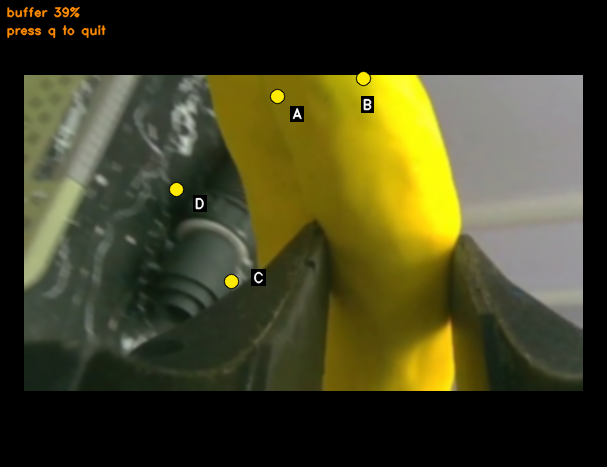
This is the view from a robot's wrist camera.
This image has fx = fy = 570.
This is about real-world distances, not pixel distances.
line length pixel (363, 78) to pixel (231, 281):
364 mm
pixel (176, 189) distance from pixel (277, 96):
382 mm
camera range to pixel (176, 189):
492 mm
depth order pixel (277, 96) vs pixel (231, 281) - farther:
pixel (231, 281)
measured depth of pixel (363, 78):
112 mm
